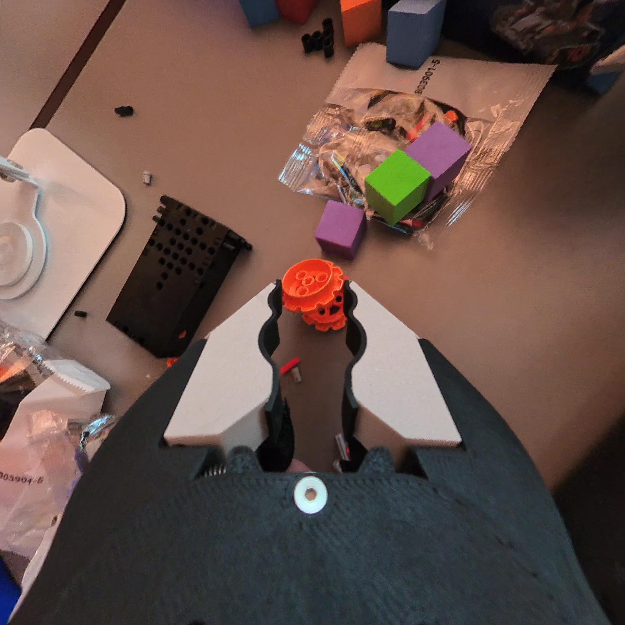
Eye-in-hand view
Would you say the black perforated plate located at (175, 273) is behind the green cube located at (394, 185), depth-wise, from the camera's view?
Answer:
yes
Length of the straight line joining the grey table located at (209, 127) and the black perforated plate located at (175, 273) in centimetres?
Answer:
13.1
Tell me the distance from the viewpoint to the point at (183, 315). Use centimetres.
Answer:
18.5
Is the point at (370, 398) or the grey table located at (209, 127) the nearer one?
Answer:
point at (370, 398)
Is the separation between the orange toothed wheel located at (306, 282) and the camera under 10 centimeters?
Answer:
no
